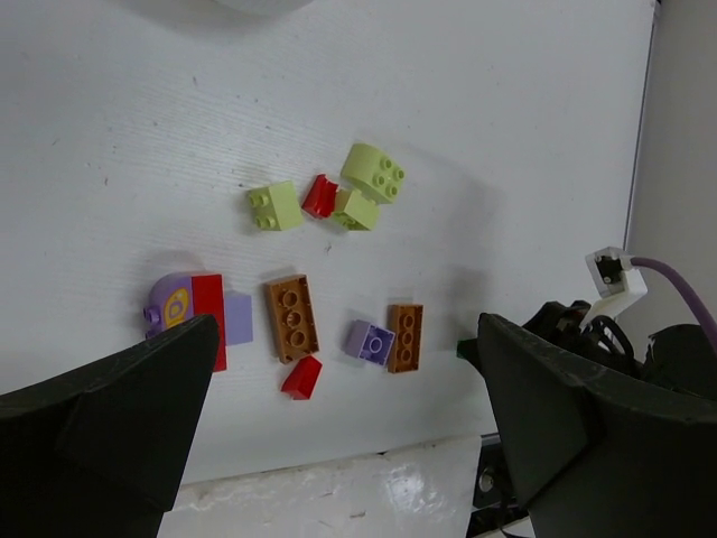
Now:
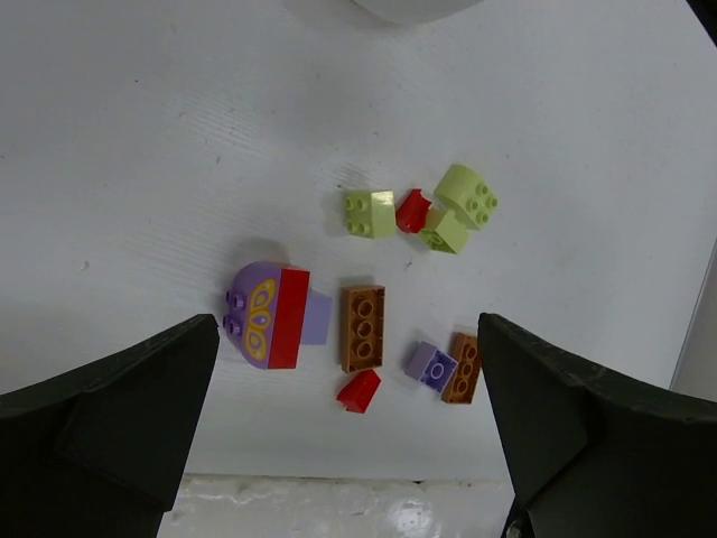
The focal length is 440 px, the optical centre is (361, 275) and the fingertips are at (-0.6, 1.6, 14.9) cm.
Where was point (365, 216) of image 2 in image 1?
[268, 210]
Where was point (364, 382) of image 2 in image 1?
[305, 369]
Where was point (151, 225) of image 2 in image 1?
[48, 258]
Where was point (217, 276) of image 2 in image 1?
[131, 295]
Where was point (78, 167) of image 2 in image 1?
out of view
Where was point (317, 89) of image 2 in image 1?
[197, 93]
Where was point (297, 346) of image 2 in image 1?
[223, 349]
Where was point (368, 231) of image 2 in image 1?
[273, 224]
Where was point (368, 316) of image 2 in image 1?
[294, 306]
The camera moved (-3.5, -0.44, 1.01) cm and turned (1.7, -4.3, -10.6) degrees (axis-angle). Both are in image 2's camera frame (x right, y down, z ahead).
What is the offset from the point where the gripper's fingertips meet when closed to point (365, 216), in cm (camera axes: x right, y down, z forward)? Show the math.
In image 1: (268, 210)
Lens distortion: small
Corrected for the turn = (268, 210) rotated by (-1.7, 4.3, 10.6) degrees = (314, 211)
Parallax in x = 314 - 365 = -51 px
Pixels from centre = 314 - 361 = -47 px
Depth = (focal length * move right - pixels from centre * move ahead) / parallax = (440 * (-3.5) - (-47) * 1.01) / (-51) = (-1540 - (-47.47)) / (-51) = -1492.53 / (-51) = 29.3 cm
Right of the camera = (x - centre x) * depth / focal length = (365 - 361) * 29.3 / 440 = 0.3 cm
Down from the camera = (y - centre y) * depth / focal length = (216 - 275) * 29.3 / 440 = -3.9 cm
From the fingertips = (right, down, depth) - fingertips = (0.3, -3.9, 29.3) - (-0.6, 1.6, 14.9) = (0.9, -5.5, 14.4) cm
Would closing now pinch that exact spot? no
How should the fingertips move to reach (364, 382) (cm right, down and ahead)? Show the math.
In image 1: (305, 369)
Lens distortion: small
Corrected for the turn = (305, 369) rotated by (-1.7, 4.3, 10.6) degrees = (320, 373)
Parallax in x = 320 - 364 = -44 px
Pixels from centre = 320 - 361 = -41 px
Depth = (focal length * move right - pixels from centre * move ahead) / parallax = (440 * (-3.5) - (-41) * 1.01) / (-44) = (-1540 - (-41.41)) / (-44) = -1498.59 / (-44) = 34.1 cm
Right of the camera = (x - centre x) * depth / focal length = (364 - 361) * 34.1 / 440 = 0.2 cm
Down from the camera = (y - centre y) * depth / focal length = (382 - 275) * 34.1 / 440 = 8.3 cm
From the fingertips = (right, down, depth) - fingertips = (0.2, 8.3, 34.1) - (-0.6, 1.6, 14.9) = (0.8, 6.7, 19.2) cm
Would closing now pinch that exact spot? no
